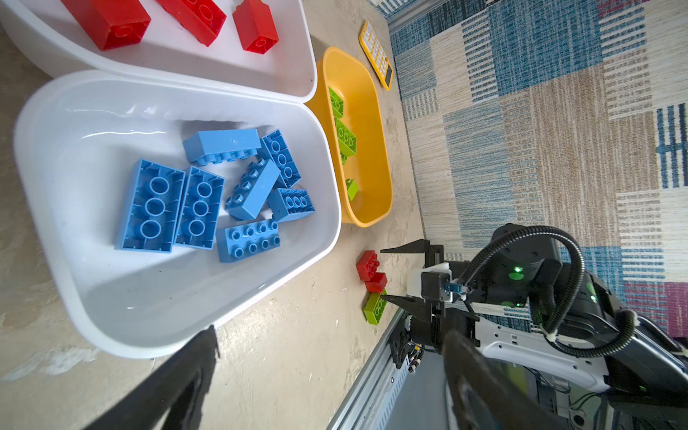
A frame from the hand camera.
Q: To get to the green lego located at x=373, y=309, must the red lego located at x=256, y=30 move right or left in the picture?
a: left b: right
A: b
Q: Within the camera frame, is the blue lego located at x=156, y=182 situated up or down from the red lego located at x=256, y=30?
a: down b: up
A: a
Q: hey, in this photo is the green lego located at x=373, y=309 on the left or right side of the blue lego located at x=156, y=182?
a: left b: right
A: b
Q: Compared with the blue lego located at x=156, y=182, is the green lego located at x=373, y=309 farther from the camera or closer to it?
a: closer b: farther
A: b
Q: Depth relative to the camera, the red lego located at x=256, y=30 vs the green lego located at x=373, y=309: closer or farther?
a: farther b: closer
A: b
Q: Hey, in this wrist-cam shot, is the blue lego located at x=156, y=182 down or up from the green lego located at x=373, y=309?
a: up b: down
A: a
